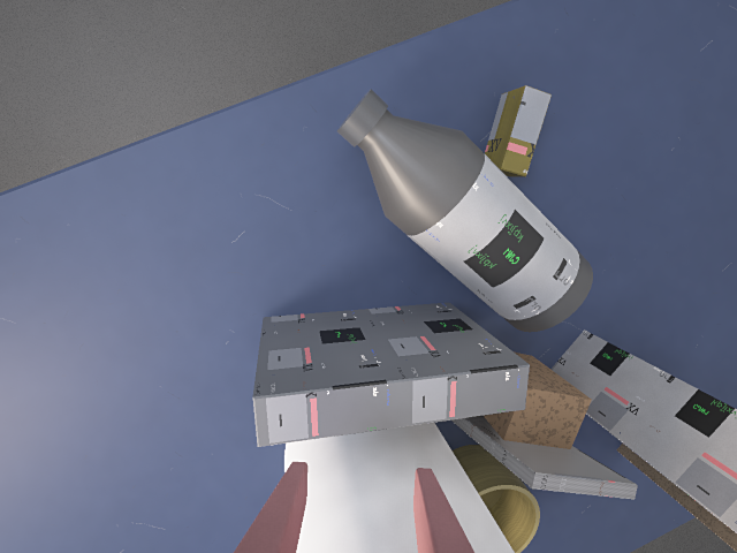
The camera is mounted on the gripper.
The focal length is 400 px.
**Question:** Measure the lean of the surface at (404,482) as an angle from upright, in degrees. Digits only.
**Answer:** 0

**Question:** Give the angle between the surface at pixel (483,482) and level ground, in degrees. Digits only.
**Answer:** 90

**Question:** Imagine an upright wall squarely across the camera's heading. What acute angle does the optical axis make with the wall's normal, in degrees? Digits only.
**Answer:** 71

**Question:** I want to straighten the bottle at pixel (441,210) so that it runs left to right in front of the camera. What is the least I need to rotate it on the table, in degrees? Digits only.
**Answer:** 40

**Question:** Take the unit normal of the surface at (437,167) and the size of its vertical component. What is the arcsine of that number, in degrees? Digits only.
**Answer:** 60

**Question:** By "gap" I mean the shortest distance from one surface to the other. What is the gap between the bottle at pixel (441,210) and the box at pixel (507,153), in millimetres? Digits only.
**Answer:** 4

